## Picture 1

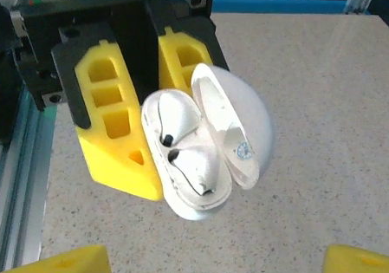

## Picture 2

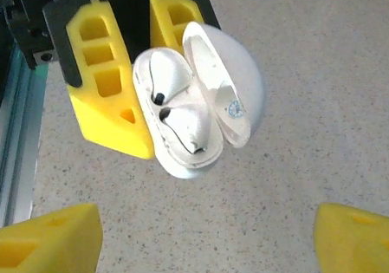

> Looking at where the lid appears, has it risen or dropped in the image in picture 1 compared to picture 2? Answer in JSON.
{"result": "dropped"}
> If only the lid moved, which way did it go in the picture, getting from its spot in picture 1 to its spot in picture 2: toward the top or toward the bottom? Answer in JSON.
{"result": "toward the top"}
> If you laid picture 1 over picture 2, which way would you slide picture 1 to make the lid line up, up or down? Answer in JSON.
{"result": "up"}
